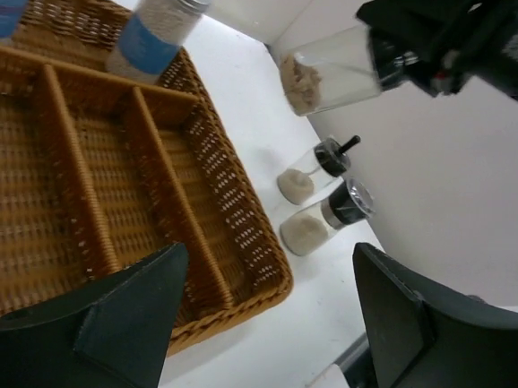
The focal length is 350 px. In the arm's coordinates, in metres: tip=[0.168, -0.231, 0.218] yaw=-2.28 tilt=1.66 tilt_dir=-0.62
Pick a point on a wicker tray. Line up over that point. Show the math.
Wicker tray: pixel (148, 140)
Where the gripper would land: (84, 379)
Error right in the image ≈ -0.042 m (measured parallel to the ground, though from here the point appears right of the landing spot)
Error up in the image ≈ 0.215 m
Image right, in the arm's axes = (cos(yaw), sin(yaw)) = (cos(-2.28), sin(-2.28)) = (-0.651, -0.759)
Image up, in the arm's axes = (-sin(yaw), cos(yaw)) = (0.759, -0.651)
Move = error right * image right + error up * image up = -0.042 * (-0.651, -0.759) + 0.215 * (0.759, -0.651) = (0.191, -0.108) m
New position = tip + move = (0.168, -0.231) + (0.191, -0.108) = (0.359, -0.339) m
Length of the move = sqrt(0.191^2 + (-0.108)^2) = 0.219 m
Lined up already (within 0.02 m)? 0.219 >= 0.02, so no
